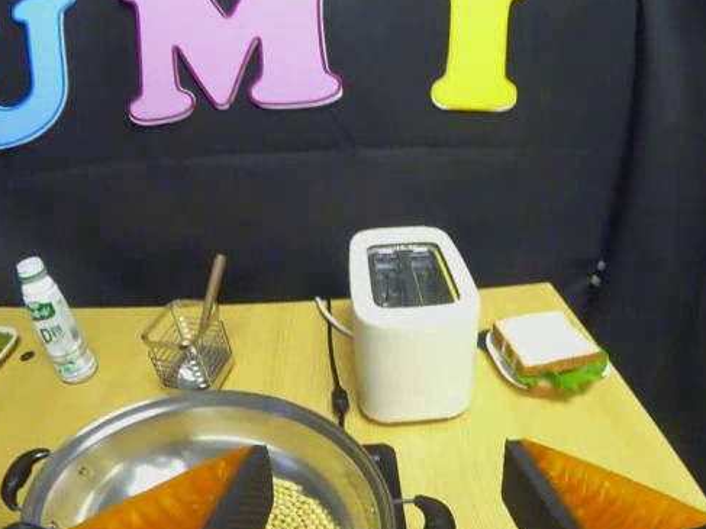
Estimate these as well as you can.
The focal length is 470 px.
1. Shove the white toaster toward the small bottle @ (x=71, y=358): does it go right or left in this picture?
Left
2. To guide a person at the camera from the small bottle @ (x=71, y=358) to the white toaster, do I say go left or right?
Right
